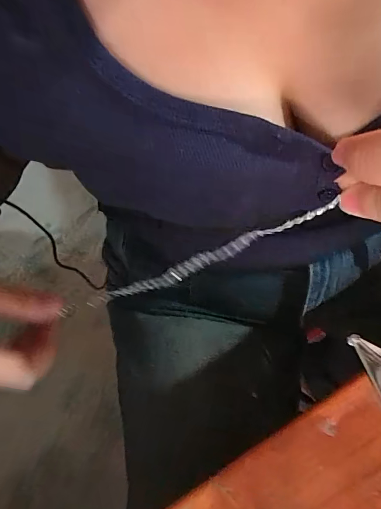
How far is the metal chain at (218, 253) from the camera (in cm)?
21.2
